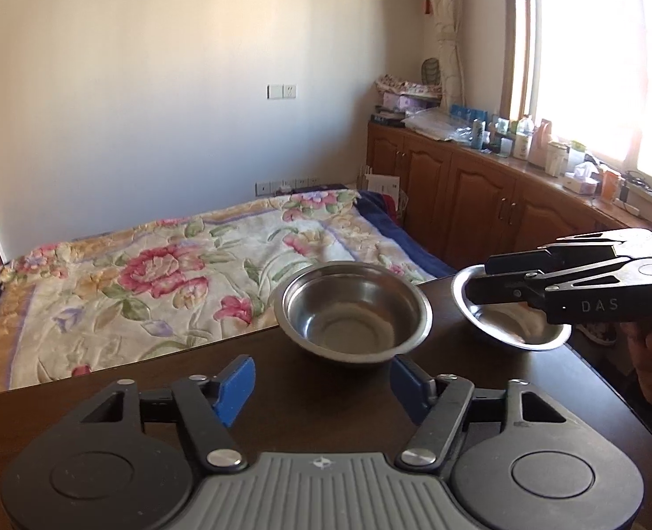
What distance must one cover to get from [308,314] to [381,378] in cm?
8.8

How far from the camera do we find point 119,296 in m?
0.75

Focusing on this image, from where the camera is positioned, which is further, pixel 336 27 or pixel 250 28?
pixel 336 27

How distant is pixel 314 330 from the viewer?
0.30 meters

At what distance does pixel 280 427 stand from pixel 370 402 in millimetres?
73

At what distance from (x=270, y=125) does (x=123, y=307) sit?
144.9 centimetres

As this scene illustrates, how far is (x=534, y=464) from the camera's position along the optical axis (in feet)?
0.16

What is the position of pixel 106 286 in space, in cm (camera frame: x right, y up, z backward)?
(-62.3, -5.2, -77.8)

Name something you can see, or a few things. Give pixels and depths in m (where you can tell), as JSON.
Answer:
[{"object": "dark wooden tabletop", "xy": [143, 376], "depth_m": 0.242}, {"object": "light switch", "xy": [278, 91], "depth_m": 1.717}, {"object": "floral bedspread", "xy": [166, 270], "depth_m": 0.862}, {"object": "bright window", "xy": [593, 68]}, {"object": "plain white wall", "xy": [166, 90], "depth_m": 1.441}]

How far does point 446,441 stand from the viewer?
0.204ft

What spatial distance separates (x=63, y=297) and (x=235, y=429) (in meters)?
0.84

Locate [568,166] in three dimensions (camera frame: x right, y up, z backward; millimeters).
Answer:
(1063, 455, -1105)

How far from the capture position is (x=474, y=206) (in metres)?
1.41

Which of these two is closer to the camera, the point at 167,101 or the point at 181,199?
the point at 167,101

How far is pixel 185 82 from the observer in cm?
146.9

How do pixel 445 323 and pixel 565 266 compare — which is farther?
pixel 445 323

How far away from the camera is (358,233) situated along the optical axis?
42.96 inches

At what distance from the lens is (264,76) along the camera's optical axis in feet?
5.38
